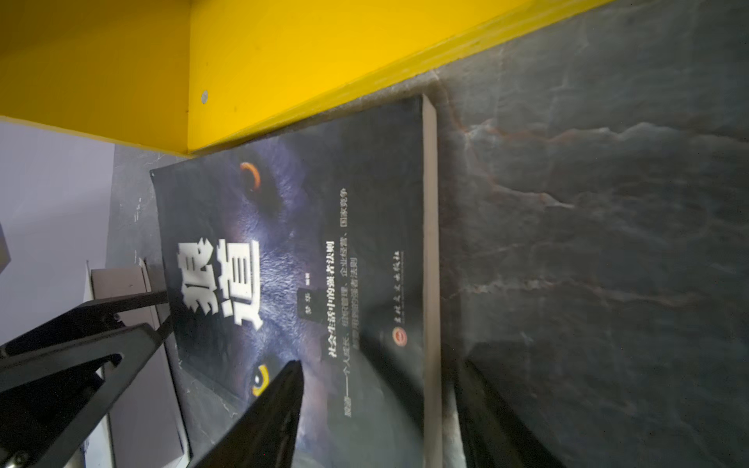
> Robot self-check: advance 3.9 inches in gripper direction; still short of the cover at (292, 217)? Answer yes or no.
No.
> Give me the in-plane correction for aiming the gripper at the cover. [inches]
Left 1.6 inches, up 1.3 inches.
